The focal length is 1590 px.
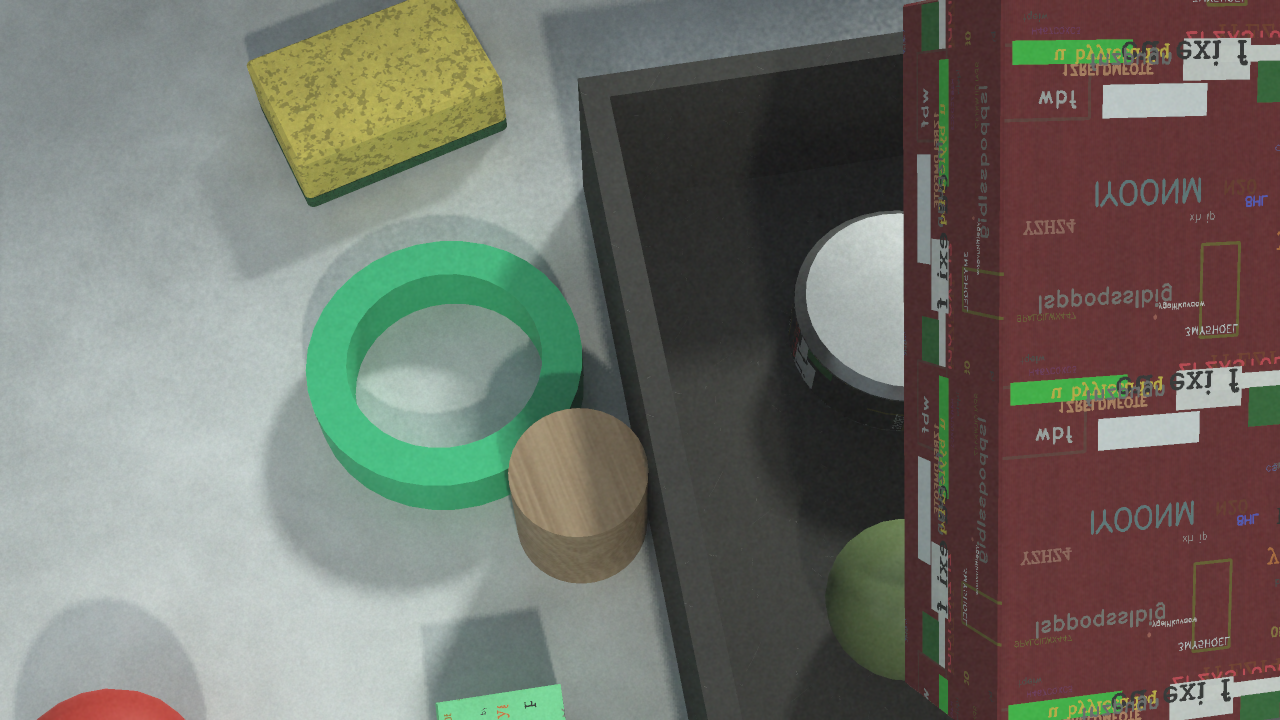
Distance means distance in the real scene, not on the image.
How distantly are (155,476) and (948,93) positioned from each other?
354 millimetres

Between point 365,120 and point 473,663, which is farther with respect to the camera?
point 365,120

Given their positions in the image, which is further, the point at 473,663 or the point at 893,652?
the point at 473,663

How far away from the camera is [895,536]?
21.71 inches

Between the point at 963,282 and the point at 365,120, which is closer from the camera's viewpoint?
the point at 963,282

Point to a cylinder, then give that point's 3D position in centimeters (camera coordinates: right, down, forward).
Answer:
(580, 494), at (-2.1, 4.8, 56.5)

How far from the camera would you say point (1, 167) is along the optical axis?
0.687 meters

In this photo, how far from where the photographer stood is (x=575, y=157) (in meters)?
0.690

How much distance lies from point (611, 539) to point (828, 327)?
11.9 cm

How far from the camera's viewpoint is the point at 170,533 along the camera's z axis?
1.999ft

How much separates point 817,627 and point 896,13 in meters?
0.296

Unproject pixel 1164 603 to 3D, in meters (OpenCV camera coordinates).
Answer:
(0.141, 0.066, 0.429)

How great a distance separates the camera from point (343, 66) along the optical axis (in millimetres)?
671

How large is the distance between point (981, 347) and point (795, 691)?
207 mm

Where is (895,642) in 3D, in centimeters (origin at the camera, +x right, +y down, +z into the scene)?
(8.7, 9.6, 54.1)

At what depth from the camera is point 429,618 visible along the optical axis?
1.950ft

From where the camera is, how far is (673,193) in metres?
0.678

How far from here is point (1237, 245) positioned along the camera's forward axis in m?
0.421
